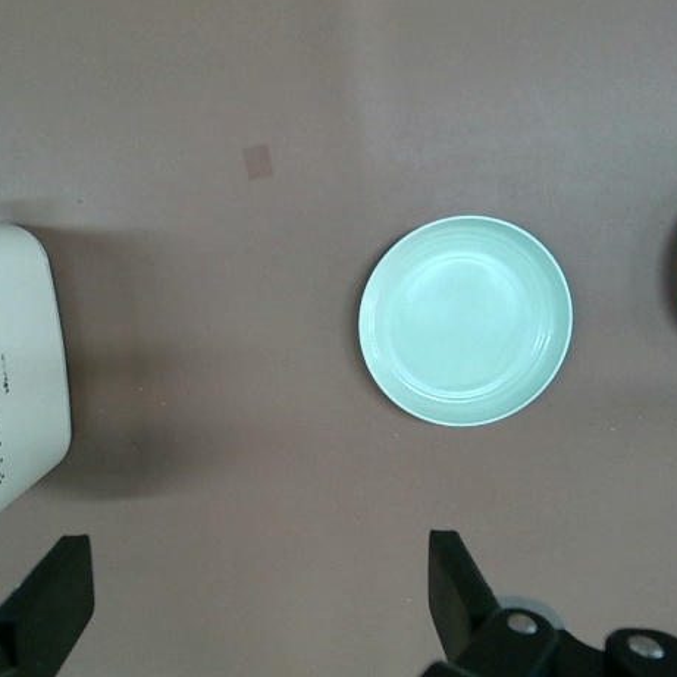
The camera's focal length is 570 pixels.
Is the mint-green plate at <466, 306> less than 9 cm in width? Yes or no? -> no
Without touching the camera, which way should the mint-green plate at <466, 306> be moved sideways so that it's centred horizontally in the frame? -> left
